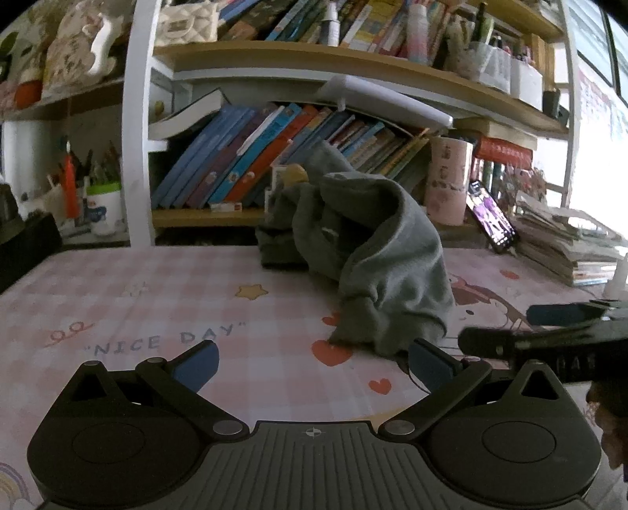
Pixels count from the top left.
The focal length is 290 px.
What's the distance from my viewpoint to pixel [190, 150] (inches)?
17.9

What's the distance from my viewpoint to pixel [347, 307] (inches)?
10.3

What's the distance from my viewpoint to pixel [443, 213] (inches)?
19.6

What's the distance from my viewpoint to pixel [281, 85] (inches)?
20.5

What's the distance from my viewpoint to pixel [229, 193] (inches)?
19.4

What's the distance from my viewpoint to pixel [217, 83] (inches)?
21.6

